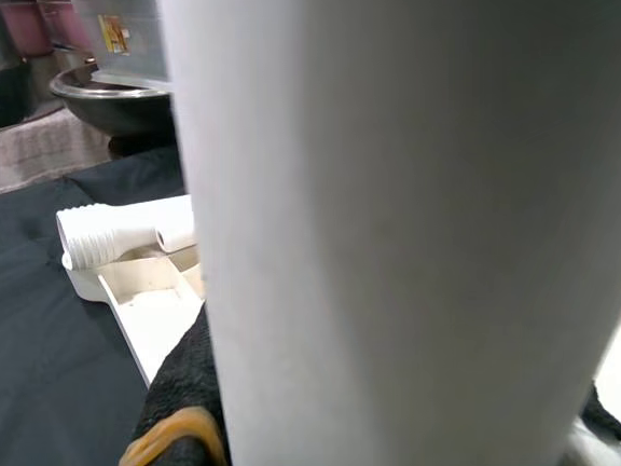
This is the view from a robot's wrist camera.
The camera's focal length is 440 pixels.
| the point at [397, 346] depth estimate | 2 inches. |
| depth difference (the point at [8, 240] farther than the point at [583, 429]) | 14 inches. |
| the point at [174, 406] z distance from camera | 3 inches. |
| the point at [389, 227] depth from viewpoint | 2 inches. |
| Euclidean distance the point at [583, 429] to the point at [8, 240] | 20 inches. |
| lens-to-point at [170, 276] distance | 13 inches. |
| the point at [174, 406]–the point at [389, 227] distance | 2 inches. |
